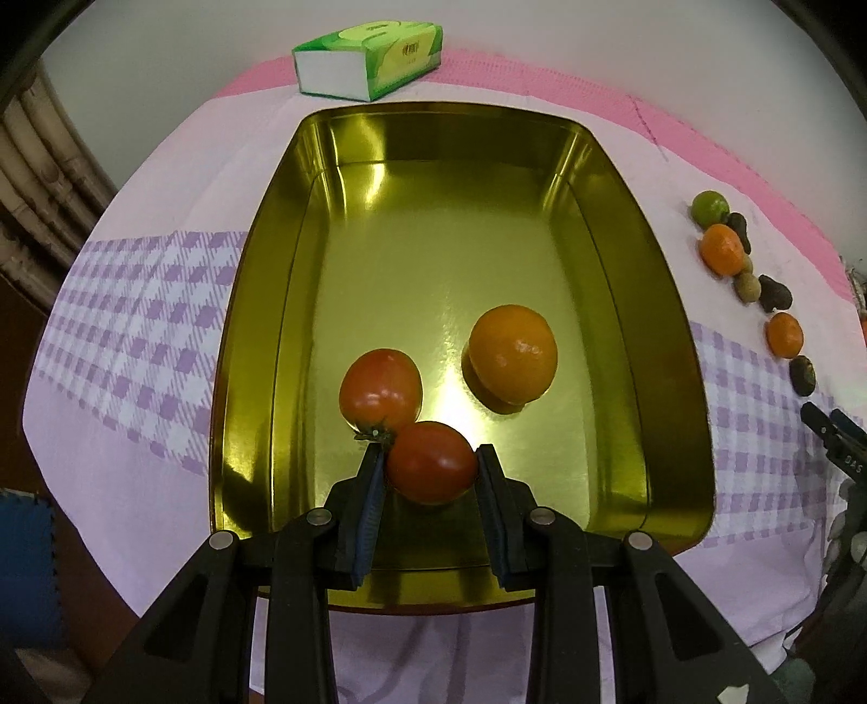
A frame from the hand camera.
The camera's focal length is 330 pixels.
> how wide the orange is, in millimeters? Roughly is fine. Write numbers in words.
thirty-five millimetres
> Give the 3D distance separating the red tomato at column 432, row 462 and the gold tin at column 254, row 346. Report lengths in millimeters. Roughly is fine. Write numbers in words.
eighty-one millimetres
